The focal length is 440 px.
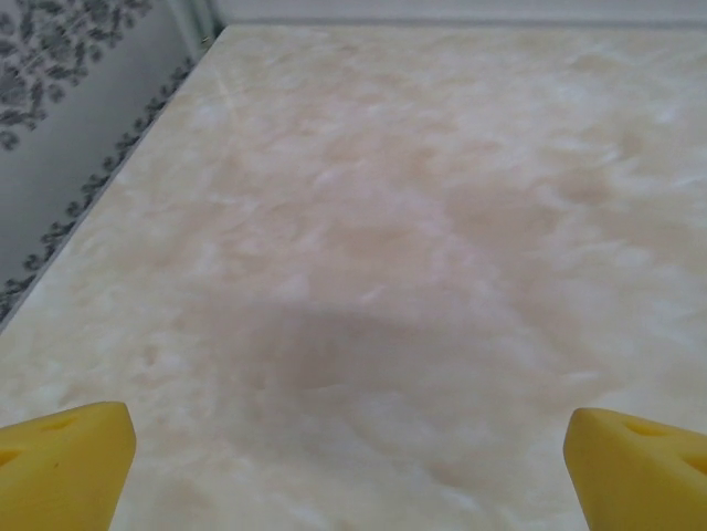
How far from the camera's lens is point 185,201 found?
0.324 m

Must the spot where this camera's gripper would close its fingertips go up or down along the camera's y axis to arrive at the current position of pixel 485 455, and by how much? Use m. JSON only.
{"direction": "down", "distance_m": 0.053}

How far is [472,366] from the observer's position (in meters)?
0.228

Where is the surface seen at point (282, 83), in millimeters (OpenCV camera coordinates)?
(-59, -170, 398)

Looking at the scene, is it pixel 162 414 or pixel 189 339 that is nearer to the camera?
pixel 162 414

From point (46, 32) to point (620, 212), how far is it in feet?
1.458

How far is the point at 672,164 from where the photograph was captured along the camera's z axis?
0.289m

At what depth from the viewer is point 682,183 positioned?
0.915 ft

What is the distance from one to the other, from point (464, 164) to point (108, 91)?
0.333 metres

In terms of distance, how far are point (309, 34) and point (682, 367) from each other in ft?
1.380

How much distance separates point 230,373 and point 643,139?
12.59 inches

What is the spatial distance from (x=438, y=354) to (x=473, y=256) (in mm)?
69

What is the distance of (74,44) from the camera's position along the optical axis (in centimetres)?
36.6

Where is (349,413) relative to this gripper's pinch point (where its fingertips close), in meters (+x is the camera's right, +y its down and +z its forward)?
(0.001, 0.039, 0.128)

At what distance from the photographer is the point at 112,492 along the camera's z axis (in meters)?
0.088

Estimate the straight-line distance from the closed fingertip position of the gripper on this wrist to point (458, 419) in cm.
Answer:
13.8

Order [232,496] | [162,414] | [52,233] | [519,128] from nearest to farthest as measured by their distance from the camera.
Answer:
[232,496]
[162,414]
[519,128]
[52,233]

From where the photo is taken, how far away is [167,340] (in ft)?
0.848

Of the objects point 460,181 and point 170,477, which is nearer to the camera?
point 170,477

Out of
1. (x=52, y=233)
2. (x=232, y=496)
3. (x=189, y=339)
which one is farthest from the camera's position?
(x=52, y=233)

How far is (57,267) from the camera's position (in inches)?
11.89

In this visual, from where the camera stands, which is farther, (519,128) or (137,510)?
(519,128)

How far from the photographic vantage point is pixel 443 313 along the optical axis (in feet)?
0.809

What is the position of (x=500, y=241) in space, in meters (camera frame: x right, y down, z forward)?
(0.096, -0.017, 0.270)

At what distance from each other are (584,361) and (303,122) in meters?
0.270

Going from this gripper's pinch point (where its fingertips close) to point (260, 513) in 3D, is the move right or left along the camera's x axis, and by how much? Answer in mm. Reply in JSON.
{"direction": "left", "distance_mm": 41}

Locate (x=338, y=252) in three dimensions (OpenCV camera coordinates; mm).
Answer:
(-5, -11, 280)
